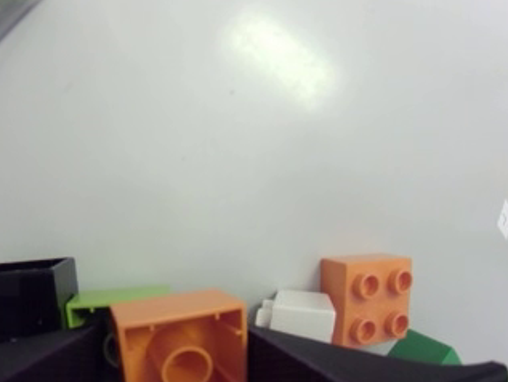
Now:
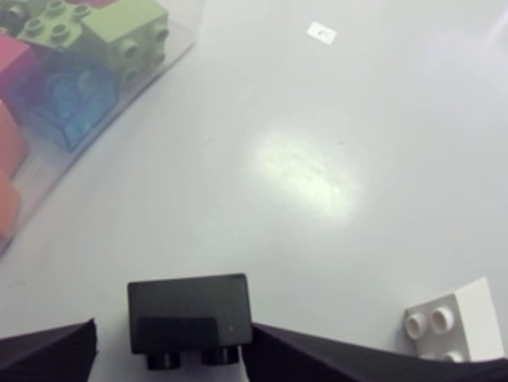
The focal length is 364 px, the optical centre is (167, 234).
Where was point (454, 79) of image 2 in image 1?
[424, 23]
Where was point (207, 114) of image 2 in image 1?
[80, 49]
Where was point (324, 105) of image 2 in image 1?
[229, 38]
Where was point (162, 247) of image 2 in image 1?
[16, 204]
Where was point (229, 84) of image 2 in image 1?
[115, 9]
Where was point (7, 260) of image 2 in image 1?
out of view
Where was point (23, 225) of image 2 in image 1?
out of view
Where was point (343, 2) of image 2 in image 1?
out of view
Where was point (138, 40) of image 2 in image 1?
out of view
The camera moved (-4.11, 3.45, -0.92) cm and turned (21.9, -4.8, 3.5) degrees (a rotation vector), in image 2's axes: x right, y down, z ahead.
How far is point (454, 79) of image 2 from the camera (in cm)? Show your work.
In image 1: (424, 23)
Lens distortion: too large to triangulate
Estimated depth ≈ 16.2 cm
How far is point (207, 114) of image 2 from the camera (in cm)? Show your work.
In image 1: (80, 49)
Lens distortion: too large to triangulate
Estimated depth ≈ 14.9 cm
